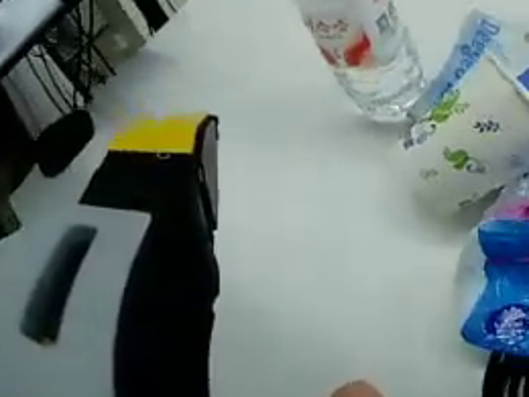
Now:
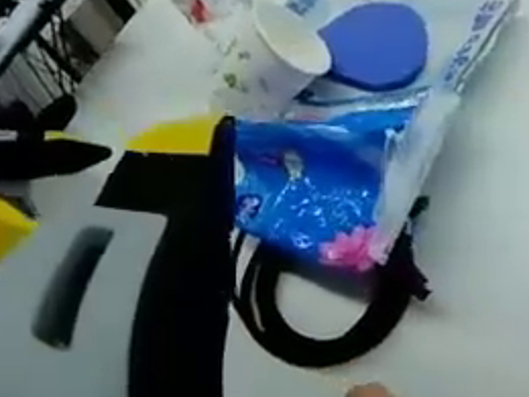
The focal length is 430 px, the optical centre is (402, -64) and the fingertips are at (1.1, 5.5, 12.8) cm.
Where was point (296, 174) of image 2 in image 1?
out of view
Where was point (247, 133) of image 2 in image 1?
[503, 232]
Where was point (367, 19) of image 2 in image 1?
out of view
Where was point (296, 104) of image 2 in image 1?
[526, 181]
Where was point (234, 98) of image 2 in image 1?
[458, 178]
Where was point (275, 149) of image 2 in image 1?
out of view
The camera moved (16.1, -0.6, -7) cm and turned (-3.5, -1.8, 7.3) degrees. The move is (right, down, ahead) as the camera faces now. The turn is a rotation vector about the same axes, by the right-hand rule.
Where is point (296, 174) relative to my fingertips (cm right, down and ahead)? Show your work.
In image 1: out of view, so can't triangulate
Depth by eye ~ 20.5 cm
Right of the camera ~ -5.8 cm
Down from the camera ~ 13.1 cm
From the fingertips = (right, down, depth) - fingertips = (-5.8, 13.1, 20.5) - (1.1, 5.5, 12.8) = (-6.9, 7.6, 7.7) cm
Between the fingers? no
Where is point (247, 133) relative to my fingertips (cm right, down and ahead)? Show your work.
In image 1: (503, 232)
Lens distortion: too large to triangulate
Depth by eye ~ 21.9 cm
Right of the camera ~ -9.0 cm
Down from the camera ~ 11.4 cm
From the fingertips = (right, down, depth) - fingertips = (-9.0, 11.4, 21.9) - (1.1, 5.5, 12.8) = (-10.1, 5.9, 9.1) cm
Between the fingers? no
